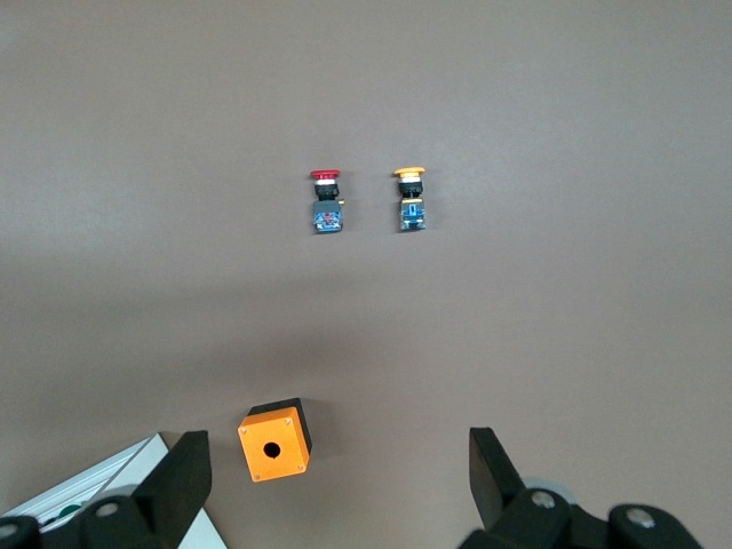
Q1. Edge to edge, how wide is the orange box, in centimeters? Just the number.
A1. 8.5

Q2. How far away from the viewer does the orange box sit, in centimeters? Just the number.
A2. 56.7

